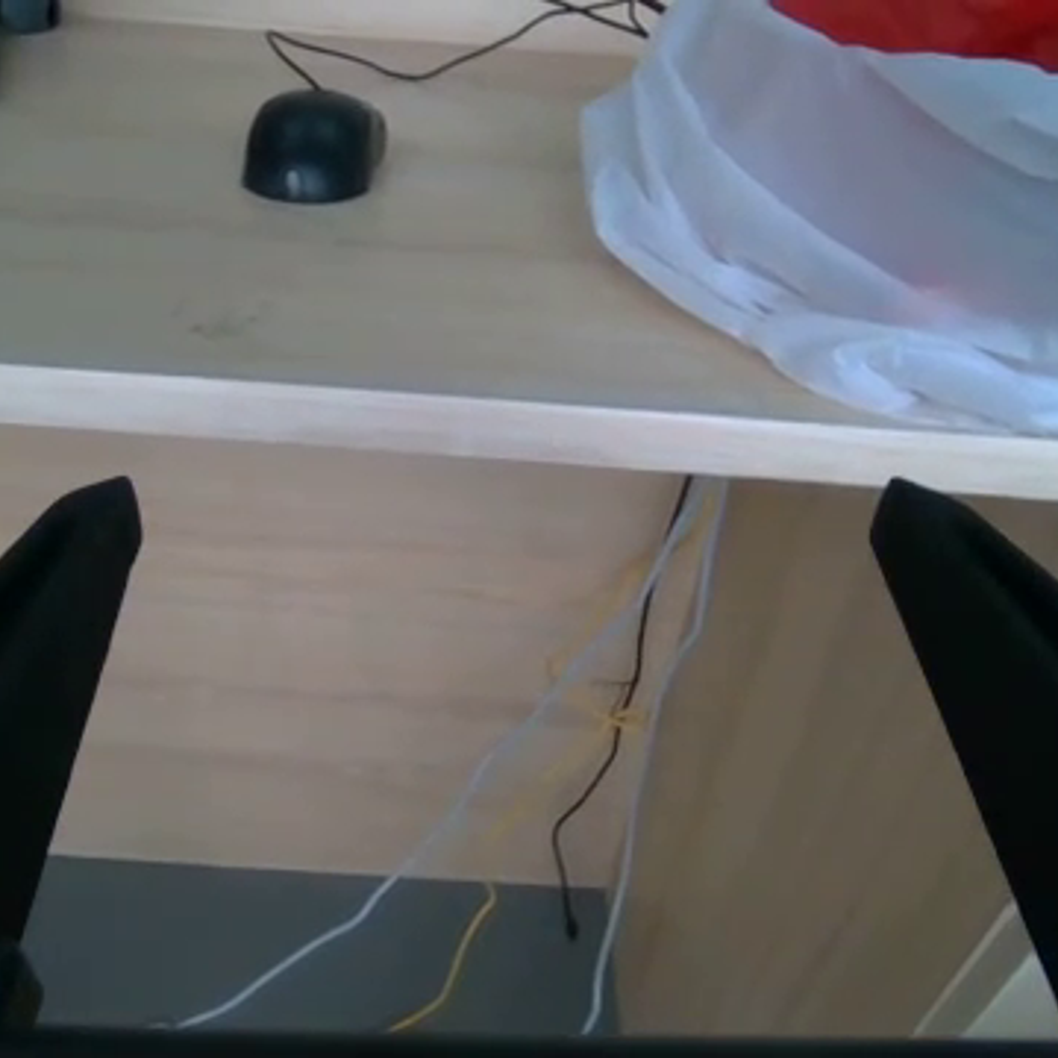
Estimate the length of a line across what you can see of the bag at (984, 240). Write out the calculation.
Actual span: about 9.3 cm
Edges: (968, 426), (1000, 63)
Span in pixels = sqrt((1000 - 968)^2 + (426 - 63)^2) = 364 px
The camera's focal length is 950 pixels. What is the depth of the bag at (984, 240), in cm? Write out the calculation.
Distance = focal length * actual span / span in pixels = 950 * 9.3 / 364 = 24.3 cm
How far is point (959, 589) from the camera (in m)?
0.111
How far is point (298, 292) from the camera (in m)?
0.305
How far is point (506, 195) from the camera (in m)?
0.394
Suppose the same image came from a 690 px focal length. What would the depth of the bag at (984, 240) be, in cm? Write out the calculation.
Distance = focal length * actual span / span in pixels = 690 * 9.3 / 364 = 17.6 cm
